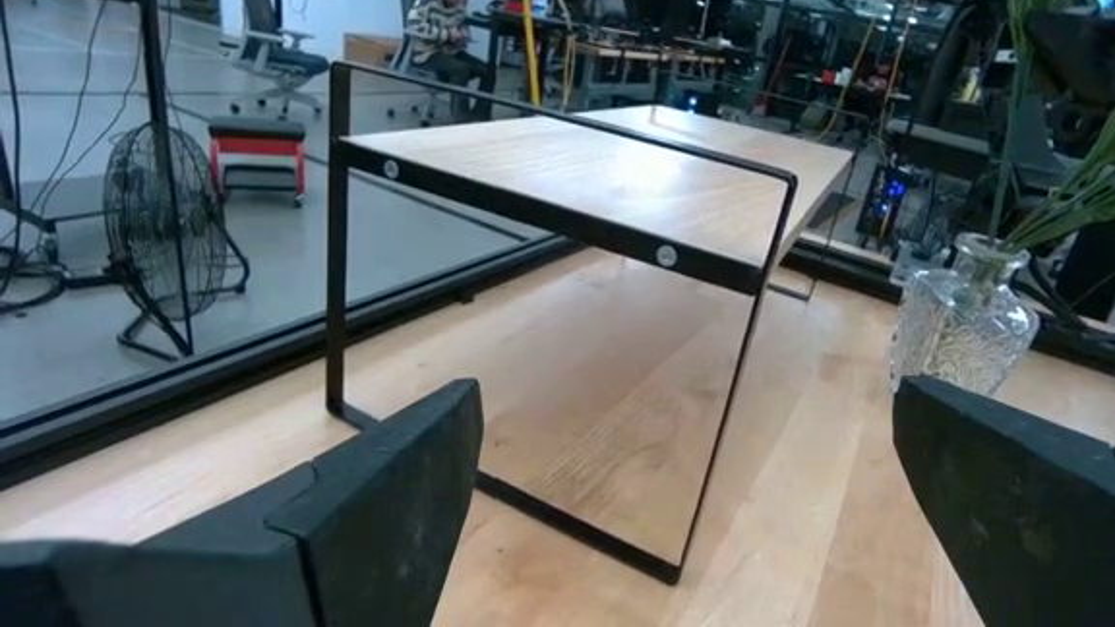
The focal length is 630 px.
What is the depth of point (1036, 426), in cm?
8.0
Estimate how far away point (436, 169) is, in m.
0.27
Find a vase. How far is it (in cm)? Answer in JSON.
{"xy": [964, 328], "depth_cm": 40.1}
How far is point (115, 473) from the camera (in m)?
0.27
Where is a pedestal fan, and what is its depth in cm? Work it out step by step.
Location: (169, 240)
Endpoints: (110, 247), (227, 234)
Size in the image = sqrt((227 - 110)^2 + (247 - 234)^2) = 118 px
Real size: about 33.8 cm
Depth = focal length * real size / size in the image = 630 * 33.8 / 118 = 180.5 cm
